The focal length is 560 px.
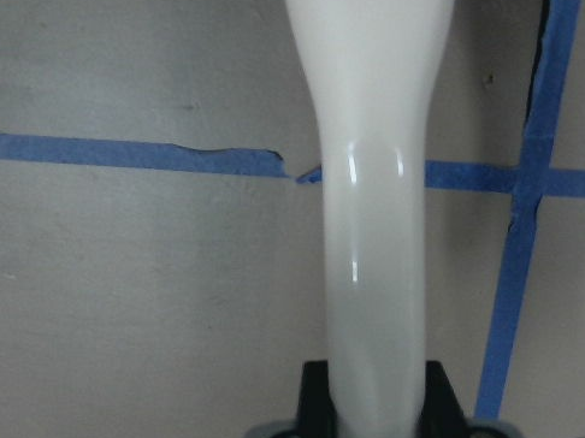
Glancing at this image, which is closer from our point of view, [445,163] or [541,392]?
[445,163]

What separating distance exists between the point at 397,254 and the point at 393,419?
0.130ft

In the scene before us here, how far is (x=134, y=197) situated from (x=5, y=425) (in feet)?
0.49

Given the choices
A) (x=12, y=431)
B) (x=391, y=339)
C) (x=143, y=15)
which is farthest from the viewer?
(x=12, y=431)

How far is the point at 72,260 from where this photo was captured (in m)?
0.23

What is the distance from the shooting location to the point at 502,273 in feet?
0.65

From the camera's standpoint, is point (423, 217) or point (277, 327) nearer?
point (423, 217)

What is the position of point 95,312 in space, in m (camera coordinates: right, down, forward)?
(-0.081, 0.038, 0.238)

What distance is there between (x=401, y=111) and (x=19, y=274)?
0.598 feet

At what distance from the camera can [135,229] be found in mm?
217

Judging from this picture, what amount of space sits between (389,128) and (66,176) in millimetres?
137

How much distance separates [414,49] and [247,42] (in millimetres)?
74

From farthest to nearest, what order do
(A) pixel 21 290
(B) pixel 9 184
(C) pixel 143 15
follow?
1. (A) pixel 21 290
2. (B) pixel 9 184
3. (C) pixel 143 15

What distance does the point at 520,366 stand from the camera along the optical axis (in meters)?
0.22

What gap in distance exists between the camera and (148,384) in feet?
0.83

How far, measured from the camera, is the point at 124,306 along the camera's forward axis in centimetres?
23.4

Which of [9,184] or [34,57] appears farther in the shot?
[9,184]

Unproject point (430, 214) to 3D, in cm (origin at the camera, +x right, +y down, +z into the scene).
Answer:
(4.8, -0.1, 19.4)

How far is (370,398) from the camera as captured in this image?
13.2 centimetres

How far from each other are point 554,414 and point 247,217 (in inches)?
5.83

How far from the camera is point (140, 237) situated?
0.22 metres

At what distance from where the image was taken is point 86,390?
0.26 metres

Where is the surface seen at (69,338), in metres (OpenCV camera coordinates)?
(-0.095, 0.051, 0.247)
